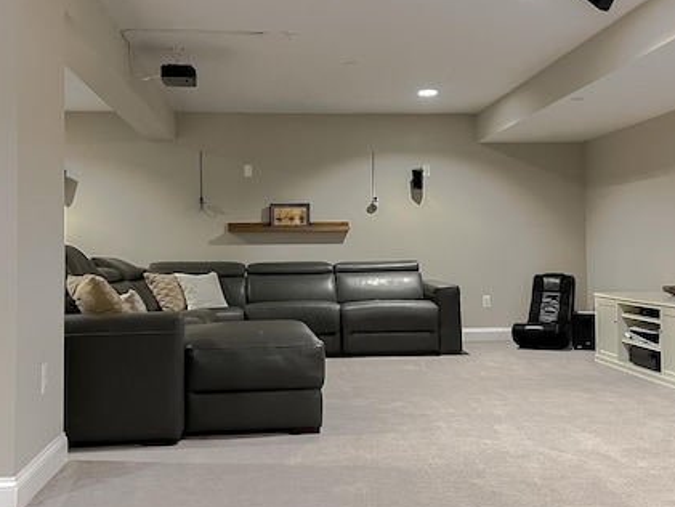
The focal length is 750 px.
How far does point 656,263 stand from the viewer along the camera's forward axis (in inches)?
254

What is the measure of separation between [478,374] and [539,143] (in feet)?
10.5

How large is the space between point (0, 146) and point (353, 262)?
5036 millimetres

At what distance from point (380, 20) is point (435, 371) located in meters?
2.73

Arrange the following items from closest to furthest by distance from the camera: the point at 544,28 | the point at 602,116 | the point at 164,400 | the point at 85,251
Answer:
the point at 164,400 → the point at 544,28 → the point at 602,116 → the point at 85,251

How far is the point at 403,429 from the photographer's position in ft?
12.9

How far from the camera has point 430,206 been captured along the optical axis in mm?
7748

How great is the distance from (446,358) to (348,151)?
2399mm

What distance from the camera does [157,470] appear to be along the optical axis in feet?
10.6

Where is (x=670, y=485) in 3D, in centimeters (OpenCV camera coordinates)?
(130, 90, 297)

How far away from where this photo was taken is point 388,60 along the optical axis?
17.9 feet

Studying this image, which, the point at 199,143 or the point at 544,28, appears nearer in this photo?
the point at 544,28

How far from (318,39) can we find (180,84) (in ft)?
3.25

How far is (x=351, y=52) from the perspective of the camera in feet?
17.1

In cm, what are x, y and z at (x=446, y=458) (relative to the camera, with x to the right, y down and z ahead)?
(49, 91, 340)

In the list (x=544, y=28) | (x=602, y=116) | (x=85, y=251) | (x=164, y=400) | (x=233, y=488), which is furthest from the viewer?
(x=85, y=251)

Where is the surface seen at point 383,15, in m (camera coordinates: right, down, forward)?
(0.28, -1.41, 4.39)

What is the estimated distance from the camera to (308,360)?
149 inches

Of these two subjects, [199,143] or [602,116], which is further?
[199,143]

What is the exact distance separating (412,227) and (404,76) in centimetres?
212

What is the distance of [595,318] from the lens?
253 inches

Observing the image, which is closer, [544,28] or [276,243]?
[544,28]

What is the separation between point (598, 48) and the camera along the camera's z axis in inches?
188
